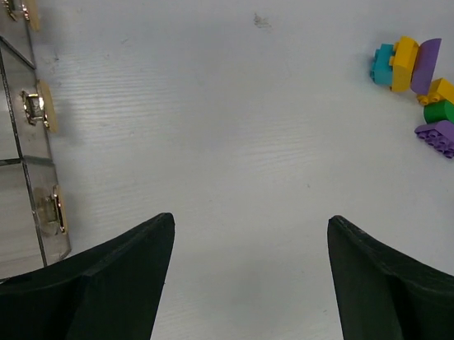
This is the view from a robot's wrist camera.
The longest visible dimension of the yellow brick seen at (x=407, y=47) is 5.9 cm.
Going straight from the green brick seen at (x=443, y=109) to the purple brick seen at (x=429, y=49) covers 8.0 cm.
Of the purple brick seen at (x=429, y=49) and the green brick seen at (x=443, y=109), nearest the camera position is the purple brick.
